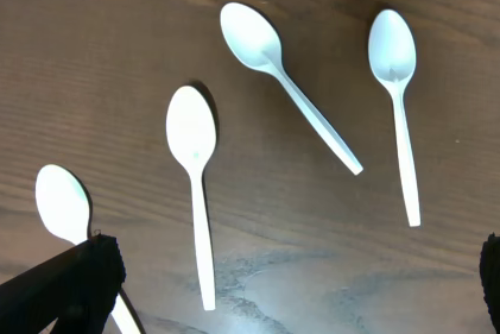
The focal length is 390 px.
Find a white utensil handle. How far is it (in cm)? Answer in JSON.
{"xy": [318, 121], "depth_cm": 30.6}
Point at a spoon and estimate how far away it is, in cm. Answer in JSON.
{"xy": [252, 38], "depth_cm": 31.0}
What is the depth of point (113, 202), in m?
0.30
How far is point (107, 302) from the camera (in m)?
0.09
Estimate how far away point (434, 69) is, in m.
0.32
